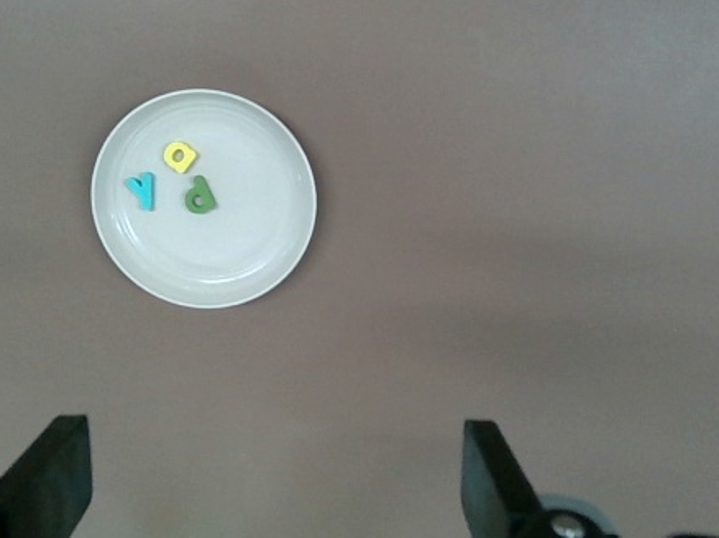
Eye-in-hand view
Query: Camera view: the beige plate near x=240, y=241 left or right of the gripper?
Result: left
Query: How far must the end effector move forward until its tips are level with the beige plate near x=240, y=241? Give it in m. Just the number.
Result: 0.426
